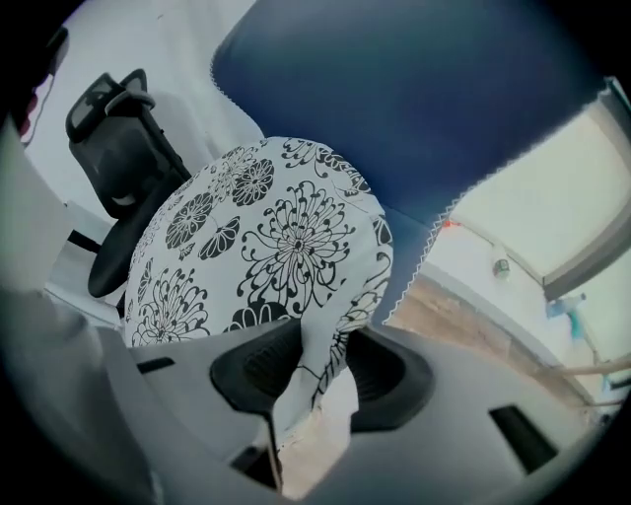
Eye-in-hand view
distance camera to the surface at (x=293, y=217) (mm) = 152
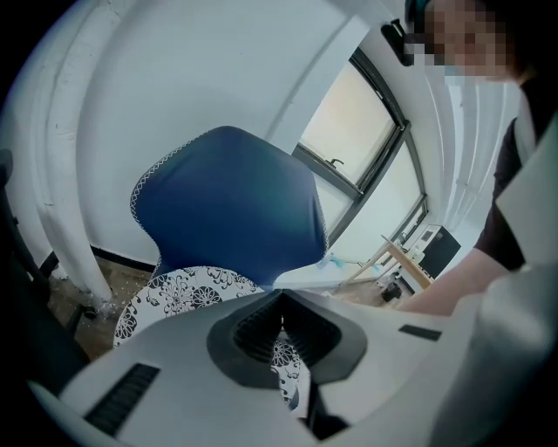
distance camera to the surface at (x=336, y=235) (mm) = 1239
